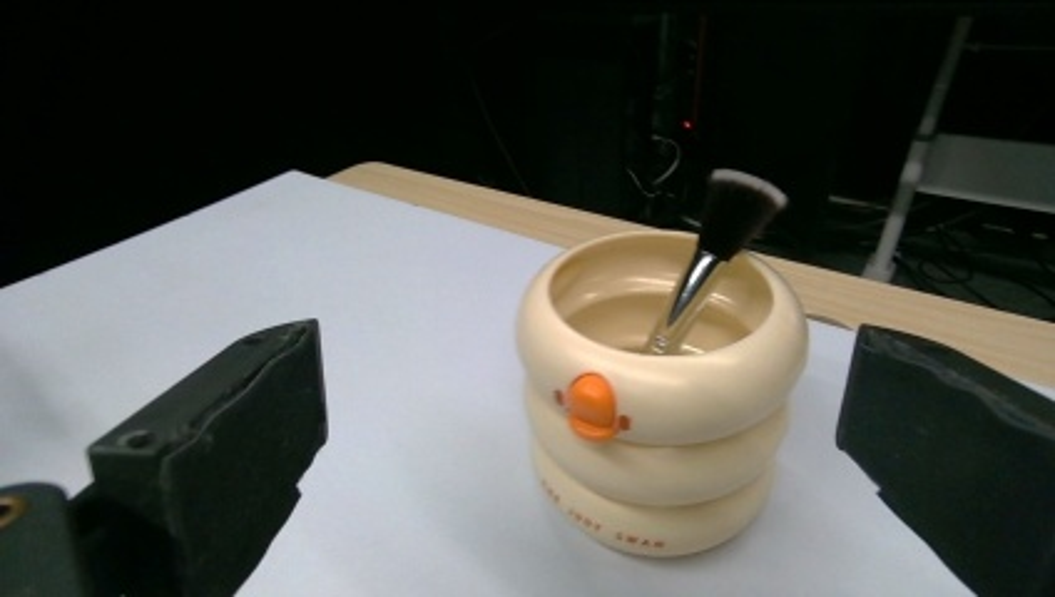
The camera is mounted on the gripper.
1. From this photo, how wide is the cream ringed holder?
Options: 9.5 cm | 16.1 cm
9.5 cm
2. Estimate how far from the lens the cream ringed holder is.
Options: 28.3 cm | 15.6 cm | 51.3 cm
15.6 cm
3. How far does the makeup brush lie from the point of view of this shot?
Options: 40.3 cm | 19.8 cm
19.8 cm
